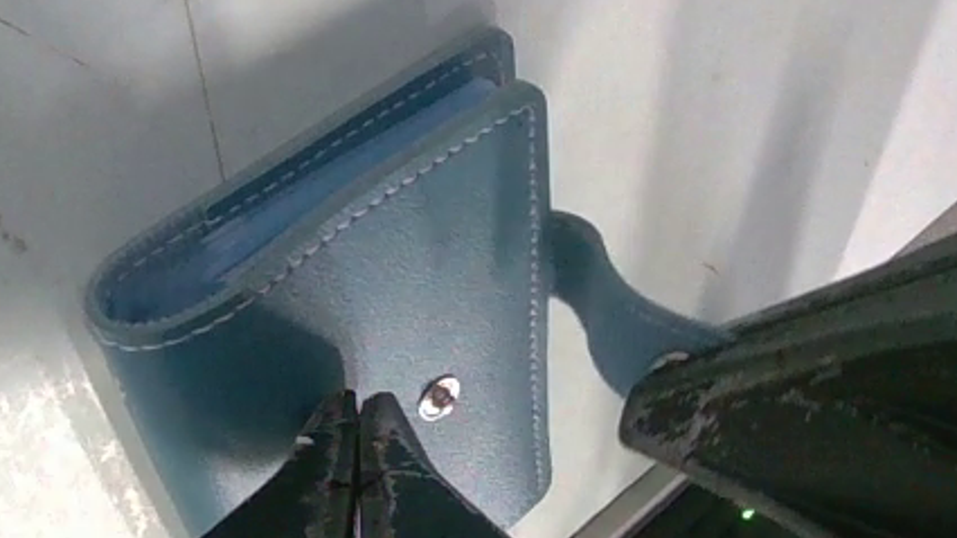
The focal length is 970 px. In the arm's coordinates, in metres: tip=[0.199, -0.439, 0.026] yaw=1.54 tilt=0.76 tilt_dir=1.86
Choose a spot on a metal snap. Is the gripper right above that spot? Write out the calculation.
Metal snap: at (440, 399)
Where the gripper would land: (288, 363)
Gap right in the image ≈ 0.019 m
Gap up in the image ≈ -0.009 m
Image right, in the arm's axes = (cos(yaw), sin(yaw)) = (cos(1.54), sin(1.54)) = (0.031, 1.000)
Image up, in the arm's axes = (-sin(yaw), cos(yaw)) = (-1.000, 0.031)
Move = gap right × image right + gap up × image up = 0.019 × (0.031, 1.000) + (-0.009) × (-1.000, 0.031) = (0.010, 0.019) m
Target = tip + move = (0.199, -0.439) + (0.010, 0.019) = (0.209, -0.420) m
Length of the move = √(0.010² + 0.019²) = 0.021 m
Lined up (within 0.02 m)? 0.021 ≥ 0.02, so no
